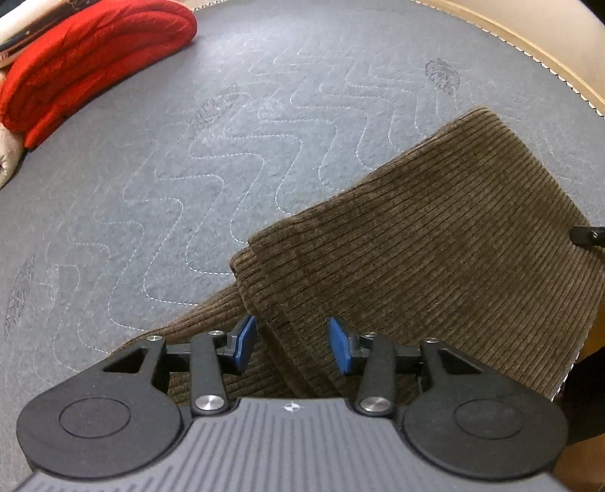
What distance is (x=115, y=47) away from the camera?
0.456 meters

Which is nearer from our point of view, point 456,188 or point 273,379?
point 273,379

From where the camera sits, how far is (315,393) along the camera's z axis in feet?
0.535

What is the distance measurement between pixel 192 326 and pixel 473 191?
0.242 meters

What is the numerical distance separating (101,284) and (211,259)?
0.143 m

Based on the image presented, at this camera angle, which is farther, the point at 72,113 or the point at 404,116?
the point at 72,113

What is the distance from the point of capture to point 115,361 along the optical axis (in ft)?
0.251

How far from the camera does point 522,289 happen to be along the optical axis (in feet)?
0.571

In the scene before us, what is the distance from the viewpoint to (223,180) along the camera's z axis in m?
0.315

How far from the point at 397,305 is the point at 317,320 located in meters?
0.054

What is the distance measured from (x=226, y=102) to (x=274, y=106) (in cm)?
8.7

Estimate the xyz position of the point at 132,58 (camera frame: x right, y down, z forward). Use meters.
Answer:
(-0.427, -0.509, 0.519)

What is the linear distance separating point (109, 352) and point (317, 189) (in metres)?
0.278

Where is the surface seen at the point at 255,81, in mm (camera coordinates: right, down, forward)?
(-68, -294, 421)

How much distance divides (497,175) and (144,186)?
1.334ft

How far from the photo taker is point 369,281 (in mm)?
175

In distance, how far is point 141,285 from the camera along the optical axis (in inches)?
10.28

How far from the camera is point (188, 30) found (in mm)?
540

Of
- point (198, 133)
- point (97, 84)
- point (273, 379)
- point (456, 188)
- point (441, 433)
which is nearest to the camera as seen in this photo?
point (441, 433)

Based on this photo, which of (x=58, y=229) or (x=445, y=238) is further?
(x=58, y=229)

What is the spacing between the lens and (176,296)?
0.825 feet

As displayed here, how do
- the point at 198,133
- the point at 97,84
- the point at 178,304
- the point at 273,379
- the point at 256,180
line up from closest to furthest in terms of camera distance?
1. the point at 273,379
2. the point at 178,304
3. the point at 256,180
4. the point at 198,133
5. the point at 97,84

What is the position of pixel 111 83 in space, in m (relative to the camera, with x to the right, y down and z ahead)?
(-0.496, -0.456, 0.539)
